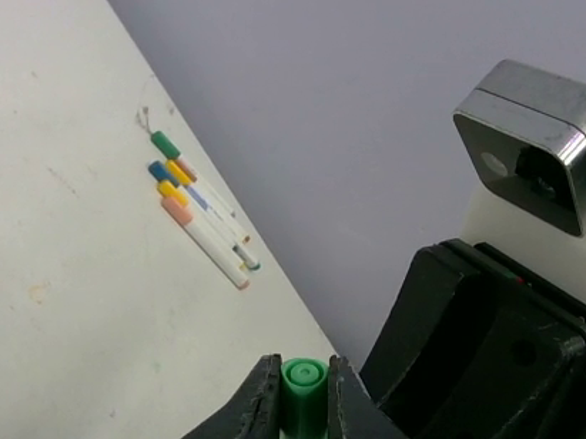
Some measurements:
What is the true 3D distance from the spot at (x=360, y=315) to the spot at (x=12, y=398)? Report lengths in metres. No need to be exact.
approximately 0.51 meters
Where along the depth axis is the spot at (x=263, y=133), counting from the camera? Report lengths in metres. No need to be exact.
approximately 0.70 meters
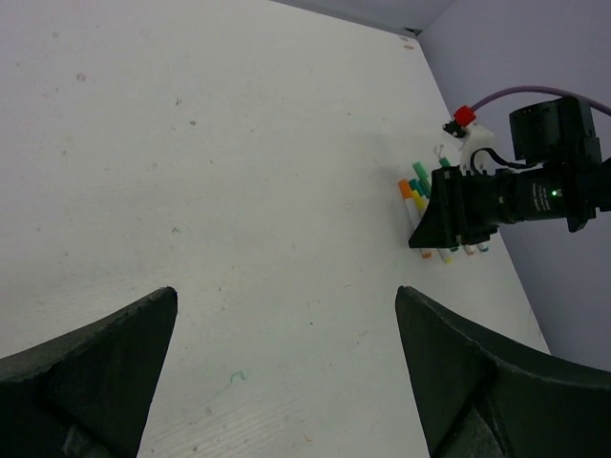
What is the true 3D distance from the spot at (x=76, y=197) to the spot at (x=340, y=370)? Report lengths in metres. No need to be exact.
approximately 0.31 meters
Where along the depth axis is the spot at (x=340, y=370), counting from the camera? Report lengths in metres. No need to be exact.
approximately 0.40 meters
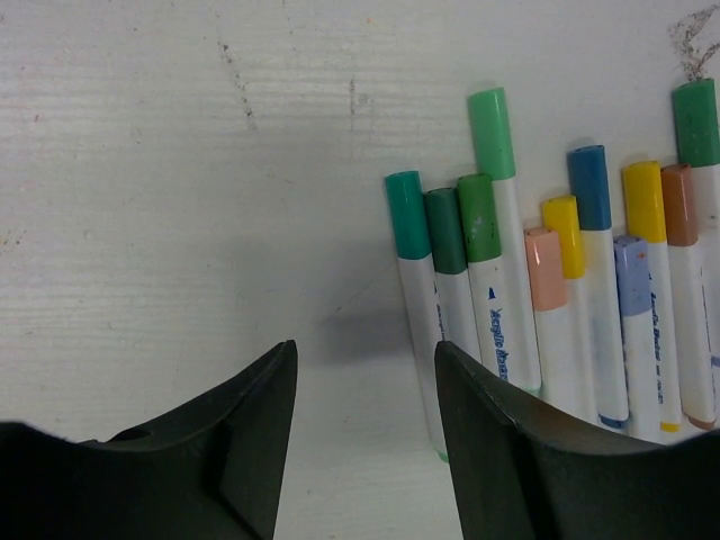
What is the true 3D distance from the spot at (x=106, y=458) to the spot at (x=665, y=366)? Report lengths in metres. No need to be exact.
approximately 0.21 meters
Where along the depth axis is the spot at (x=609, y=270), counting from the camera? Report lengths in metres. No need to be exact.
approximately 0.17 meters
